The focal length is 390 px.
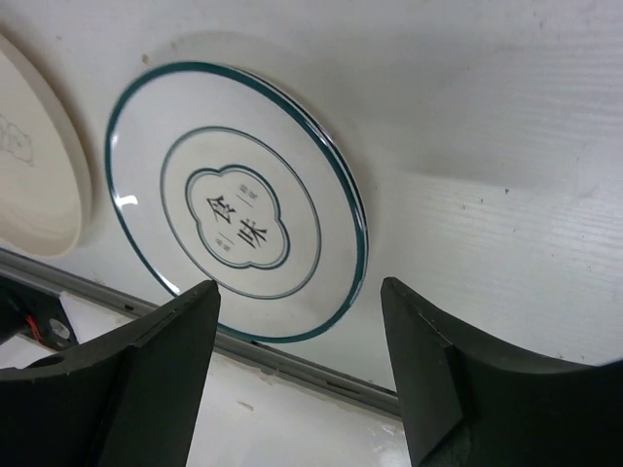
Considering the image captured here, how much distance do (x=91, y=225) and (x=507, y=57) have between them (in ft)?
1.069

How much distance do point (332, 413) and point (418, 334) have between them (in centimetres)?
24.2

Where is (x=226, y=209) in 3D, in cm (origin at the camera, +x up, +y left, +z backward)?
(1.7, 5.4, -23.8)

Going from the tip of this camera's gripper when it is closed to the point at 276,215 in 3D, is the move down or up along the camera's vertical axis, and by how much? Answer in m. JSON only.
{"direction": "up", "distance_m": 0.031}

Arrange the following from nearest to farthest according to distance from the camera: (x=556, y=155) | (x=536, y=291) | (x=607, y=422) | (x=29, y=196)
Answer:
(x=607, y=422), (x=556, y=155), (x=536, y=291), (x=29, y=196)

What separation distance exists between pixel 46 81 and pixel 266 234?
18.3cm

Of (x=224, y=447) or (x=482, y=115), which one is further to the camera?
(x=224, y=447)

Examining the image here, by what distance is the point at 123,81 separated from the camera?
0.775 feet

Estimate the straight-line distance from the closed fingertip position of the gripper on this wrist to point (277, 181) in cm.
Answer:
8.0

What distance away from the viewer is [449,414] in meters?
0.075

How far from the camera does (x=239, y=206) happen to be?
232mm

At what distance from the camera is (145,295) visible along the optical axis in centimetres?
34.6

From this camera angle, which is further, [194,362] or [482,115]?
[482,115]

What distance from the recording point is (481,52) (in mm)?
152

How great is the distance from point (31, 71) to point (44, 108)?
27mm

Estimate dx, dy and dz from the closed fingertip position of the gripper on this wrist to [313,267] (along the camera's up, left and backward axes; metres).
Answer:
(0.001, -0.006, -0.078)

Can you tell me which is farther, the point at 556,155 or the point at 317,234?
the point at 317,234

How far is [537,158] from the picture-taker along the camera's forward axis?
0.162 m

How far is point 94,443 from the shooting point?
0.216 feet

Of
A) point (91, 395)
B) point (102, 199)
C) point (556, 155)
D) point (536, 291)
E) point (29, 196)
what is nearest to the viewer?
point (91, 395)

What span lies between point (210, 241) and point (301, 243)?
0.070m

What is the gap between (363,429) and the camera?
0.301 m

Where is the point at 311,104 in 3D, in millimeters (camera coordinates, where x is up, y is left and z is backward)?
(66, 1, -193)

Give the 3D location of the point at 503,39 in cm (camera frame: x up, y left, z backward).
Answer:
(7.6, -7.4, -14.7)

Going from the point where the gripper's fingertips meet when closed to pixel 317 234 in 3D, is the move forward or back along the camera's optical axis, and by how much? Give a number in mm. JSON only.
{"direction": "forward", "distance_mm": 67}

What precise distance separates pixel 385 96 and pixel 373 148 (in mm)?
25

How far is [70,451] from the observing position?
62 millimetres
